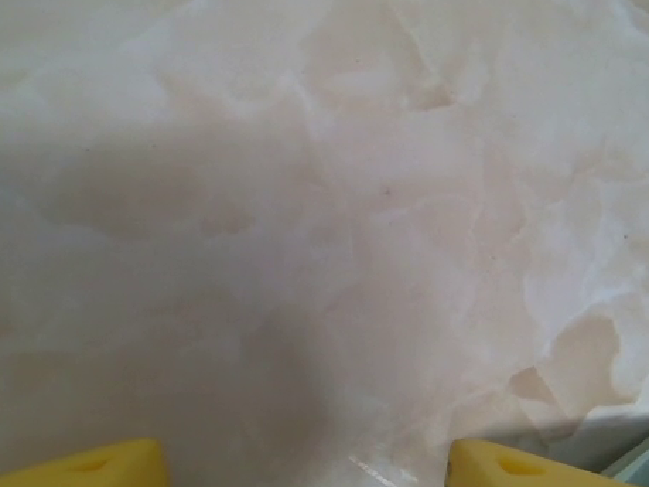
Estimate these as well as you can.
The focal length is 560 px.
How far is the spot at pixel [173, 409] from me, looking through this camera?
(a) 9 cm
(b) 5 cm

a

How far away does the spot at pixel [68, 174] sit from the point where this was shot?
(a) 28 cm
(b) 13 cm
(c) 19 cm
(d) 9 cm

d

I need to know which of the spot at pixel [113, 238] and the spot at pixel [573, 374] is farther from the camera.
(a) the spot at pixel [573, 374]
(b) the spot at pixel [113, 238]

a

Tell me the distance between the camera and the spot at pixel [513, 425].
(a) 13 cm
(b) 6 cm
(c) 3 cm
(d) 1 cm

a

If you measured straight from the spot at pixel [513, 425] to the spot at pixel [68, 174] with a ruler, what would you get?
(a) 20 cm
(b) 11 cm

b

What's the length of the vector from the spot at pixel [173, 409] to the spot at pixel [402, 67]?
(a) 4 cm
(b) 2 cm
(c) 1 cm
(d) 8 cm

d

